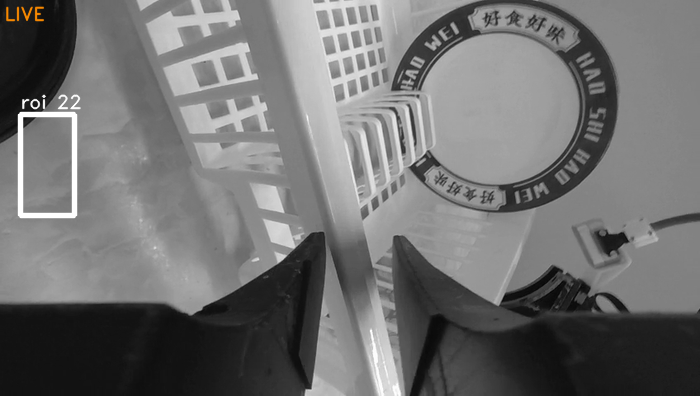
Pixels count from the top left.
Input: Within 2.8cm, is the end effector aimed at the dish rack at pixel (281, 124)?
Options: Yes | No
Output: No
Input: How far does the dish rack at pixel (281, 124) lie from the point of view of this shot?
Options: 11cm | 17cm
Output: 11cm
